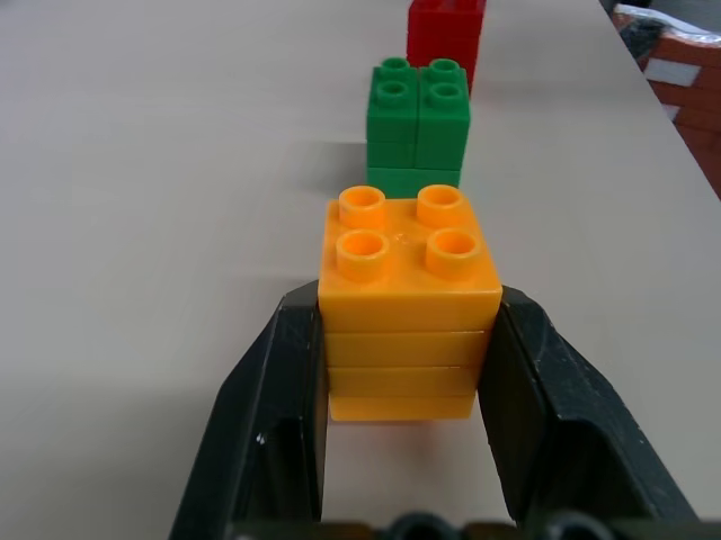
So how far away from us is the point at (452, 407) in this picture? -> 9.4 centimetres
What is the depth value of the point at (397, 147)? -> 13.5 centimetres
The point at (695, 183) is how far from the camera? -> 16.2 centimetres
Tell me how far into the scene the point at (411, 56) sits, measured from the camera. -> 18.8 centimetres
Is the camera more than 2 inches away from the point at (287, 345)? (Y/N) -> Y
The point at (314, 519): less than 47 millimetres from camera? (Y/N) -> N
